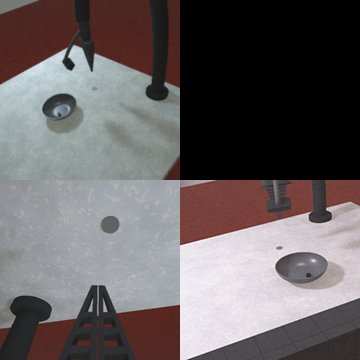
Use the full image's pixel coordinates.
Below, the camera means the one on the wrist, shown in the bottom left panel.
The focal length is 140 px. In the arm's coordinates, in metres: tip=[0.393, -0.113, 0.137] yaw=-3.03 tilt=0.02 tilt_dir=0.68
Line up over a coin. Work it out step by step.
Coin: pixel (110, 224)
Where the gripper would land: (100, 221)
Offset right in the picture ≈ 0.012 m
Offset up in the picture ≈ -0.002 m
Picture right, in the arm's axes = (cos(yaw), sin(yaw)) = (cos(-3.03), sin(-3.03)) = (-0.994, -0.111)
Picture up, in the arm's axes = (-sin(yaw), cos(yaw)) = (0.111, -0.994)
Move = offset right · picture right + offset up · picture up = 0.012 · (-0.994, -0.111) + (-0.002) · (0.111, -0.994) = (-0.012, 0.001) m
New position = tip + move = (0.393, -0.113) + (-0.012, 0.001) = (0.381, -0.112) m
Distance to move = √((-0.012)² + 0.001²) = 0.012 m
Lined up before moving (within 0.02 m)? 0.012 < 0.02, so yes
